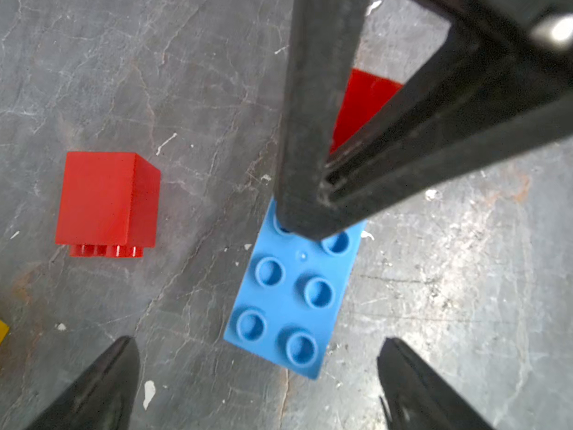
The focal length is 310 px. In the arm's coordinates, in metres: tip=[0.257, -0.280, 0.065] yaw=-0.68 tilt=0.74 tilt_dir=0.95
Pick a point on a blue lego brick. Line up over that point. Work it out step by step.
Blue lego brick: at (292, 293)
Where the gripper would land: (260, 365)
Gap right in the picture ≈ 0.010 m
Gap up in the picture ≈ 0.020 m
Picture right, in the arm's axes = (cos(yaw), sin(yaw)) = (cos(-0.68), sin(-0.68)) = (0.778, -0.629)
Picture up, in the arm's axes = (-sin(yaw), cos(yaw)) = (0.629, 0.778)
Move = gap right * picture right + gap up * picture up = 0.010 * (0.778, -0.629) + 0.020 * (0.629, 0.778) = (0.020, 0.009) m
New position = tip + move = (0.257, -0.280) + (0.020, 0.009) = (0.277, -0.271) m
Distance to move = sqrt(0.020^2 + 0.009^2) = 0.022 m
Lined up already (within 0.02 m)? 0.022 >= 0.02, so no
